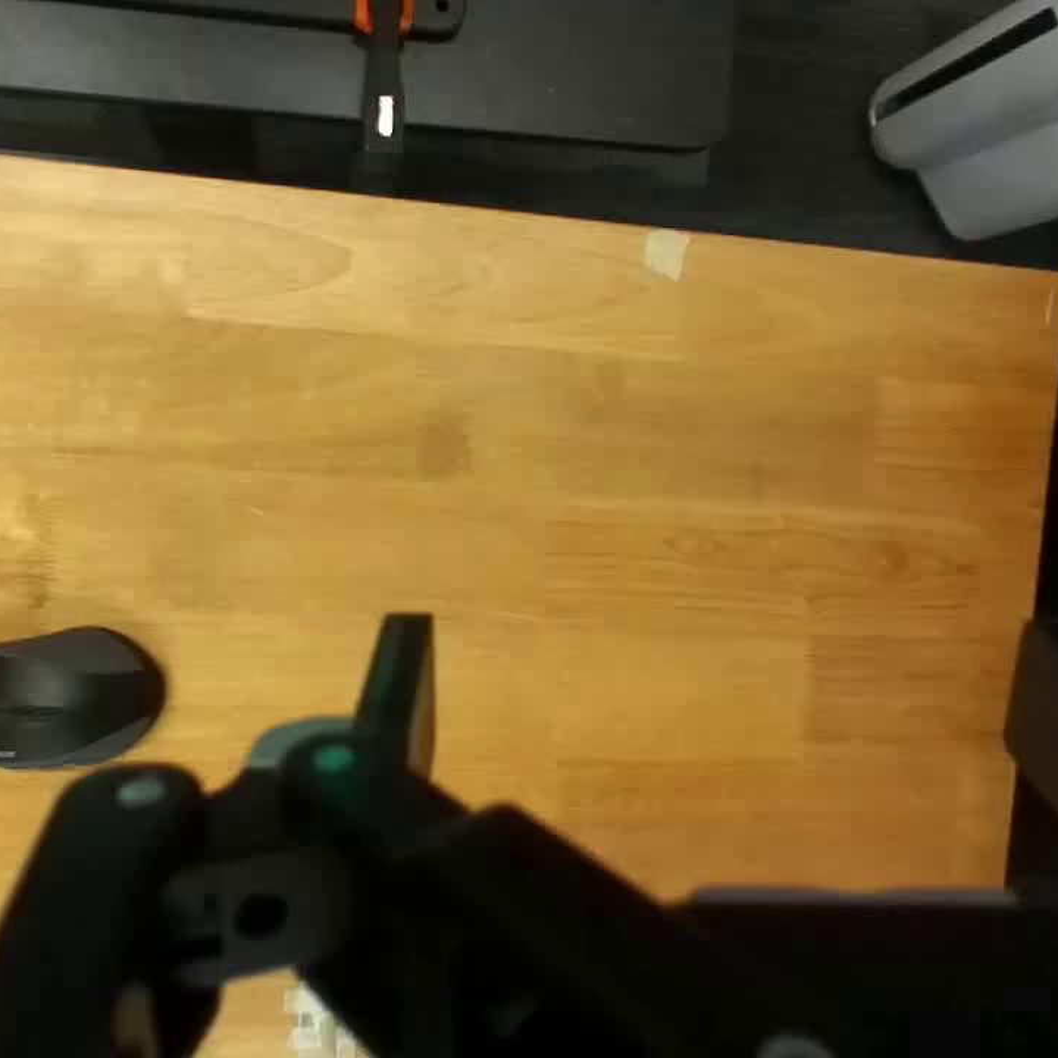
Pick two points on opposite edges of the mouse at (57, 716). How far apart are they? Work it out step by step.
True size ≈ 6.4 cm
Edge pixels: (46, 636), (65, 765)
Apparent size = √((65 - 46)² + (765 - 636)²) = 130 px
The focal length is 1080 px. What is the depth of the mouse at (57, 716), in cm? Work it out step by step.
Distance from the camera = focal length · true size / apparent size = 1080 · 6.4 / 130 = 53.2 cm
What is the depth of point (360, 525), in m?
0.58
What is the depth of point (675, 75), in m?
0.58
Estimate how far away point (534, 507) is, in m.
0.59
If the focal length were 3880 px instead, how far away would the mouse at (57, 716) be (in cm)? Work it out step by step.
Distance from the camera = focal length · true size / apparent size = 3880 · 6.4 / 130 = 191.0 cm
